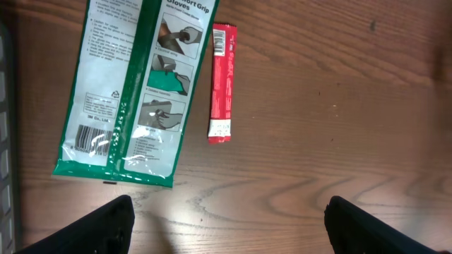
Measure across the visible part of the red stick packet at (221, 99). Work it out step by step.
Actual size ≈ 15.5 cm
Edge pixels: (220, 141), (225, 24)
Size in the image = √((225 − 220)² + (141 − 24)²) = 117 px
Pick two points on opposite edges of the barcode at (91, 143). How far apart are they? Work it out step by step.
Actual size ≈ 3.0 cm
Edge pixels: (90, 153), (95, 128)
Size in the image = √((95 − 90)² + (153 − 128)²) = 25 px
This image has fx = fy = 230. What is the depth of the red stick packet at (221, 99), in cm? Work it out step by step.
Distance from the camera = focal length × actual size / size in the image = 230 × 15.5 / 117 = 30.5 cm
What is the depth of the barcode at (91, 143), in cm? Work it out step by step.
Distance from the camera = focal length × actual size / size in the image = 230 × 3.0 / 25 = 27.6 cm
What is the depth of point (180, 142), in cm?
30.1
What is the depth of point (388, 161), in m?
0.442
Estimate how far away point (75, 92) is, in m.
0.254
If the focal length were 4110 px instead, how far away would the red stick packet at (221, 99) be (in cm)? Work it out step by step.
Distance from the camera = focal length × actual size / size in the image = 4110 × 15.5 / 117 = 544.5 cm
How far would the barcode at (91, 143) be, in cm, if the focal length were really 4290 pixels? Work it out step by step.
Distance from the camera = focal length × actual size / size in the image = 4290 × 3.0 / 25 = 514.8 cm
